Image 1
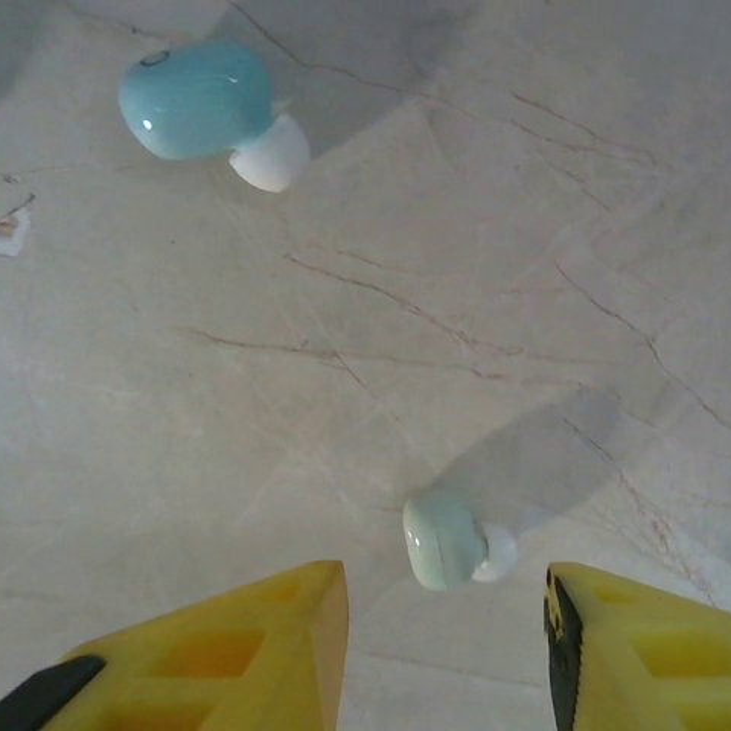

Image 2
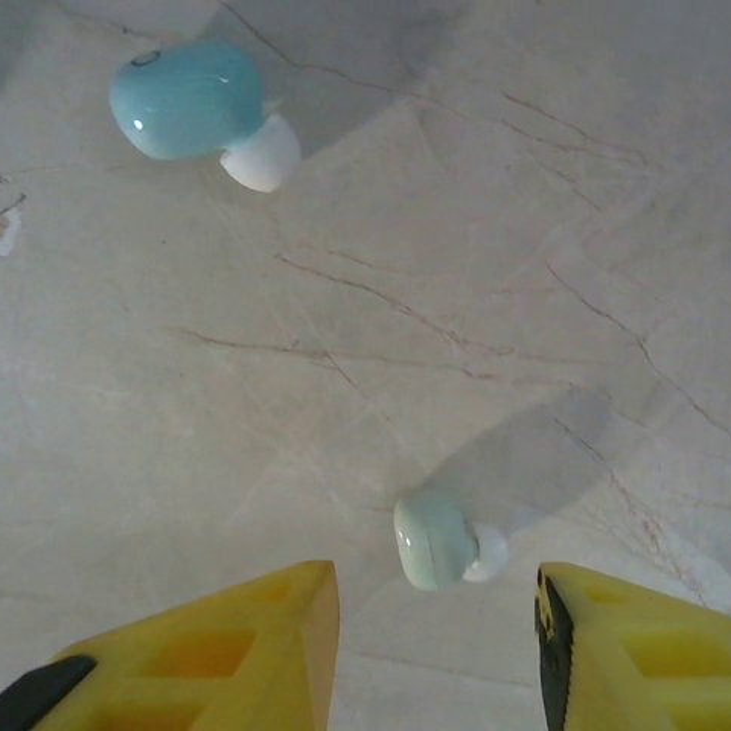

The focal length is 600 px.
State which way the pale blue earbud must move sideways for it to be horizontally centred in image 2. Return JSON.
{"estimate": "right"}
